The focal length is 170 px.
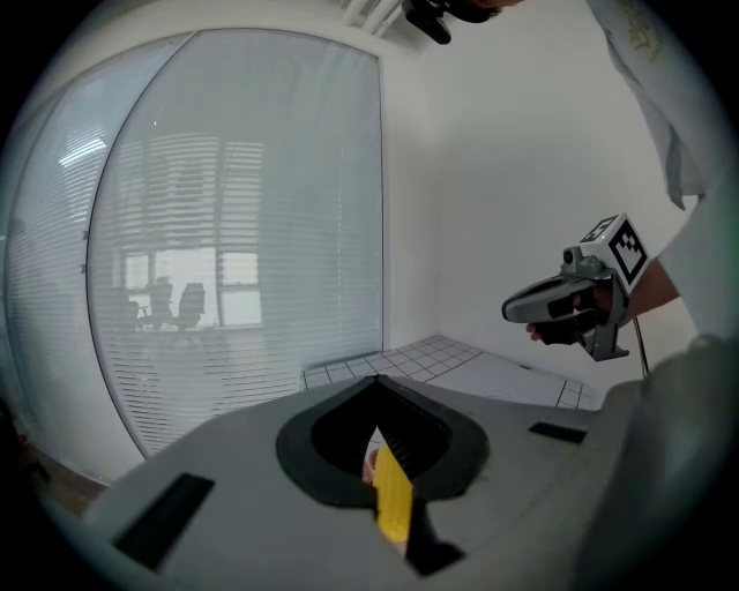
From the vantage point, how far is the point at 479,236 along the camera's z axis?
0.57m

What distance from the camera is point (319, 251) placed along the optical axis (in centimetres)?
52.0

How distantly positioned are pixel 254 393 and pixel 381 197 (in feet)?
2.63

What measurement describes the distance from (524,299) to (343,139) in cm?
72.4

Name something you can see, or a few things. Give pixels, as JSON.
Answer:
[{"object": "cob", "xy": [393, 500]}]

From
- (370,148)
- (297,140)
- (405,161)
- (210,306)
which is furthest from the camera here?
(405,161)

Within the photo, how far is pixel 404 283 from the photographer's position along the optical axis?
2.159 feet

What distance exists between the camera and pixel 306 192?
0.48 meters

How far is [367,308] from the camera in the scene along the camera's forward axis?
0.61m

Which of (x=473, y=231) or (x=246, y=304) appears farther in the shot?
(x=473, y=231)

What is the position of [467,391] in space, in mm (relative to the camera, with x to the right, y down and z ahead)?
(238, 248, 368)

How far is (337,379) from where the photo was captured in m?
0.46

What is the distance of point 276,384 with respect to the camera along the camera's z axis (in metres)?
0.48

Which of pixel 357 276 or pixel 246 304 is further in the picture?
pixel 357 276

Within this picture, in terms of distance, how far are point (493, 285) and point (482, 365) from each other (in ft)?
0.90

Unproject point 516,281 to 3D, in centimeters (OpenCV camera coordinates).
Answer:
(46.9, -3.8, 46.7)

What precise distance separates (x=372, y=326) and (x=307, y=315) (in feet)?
0.76

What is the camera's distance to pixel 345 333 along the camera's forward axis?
580 mm
